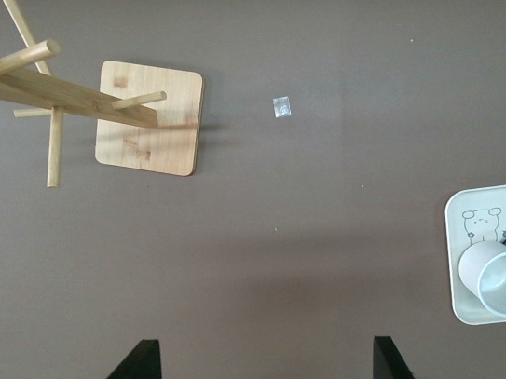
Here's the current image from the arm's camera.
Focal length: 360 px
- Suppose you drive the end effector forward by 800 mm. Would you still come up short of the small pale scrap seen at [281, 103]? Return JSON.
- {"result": false}
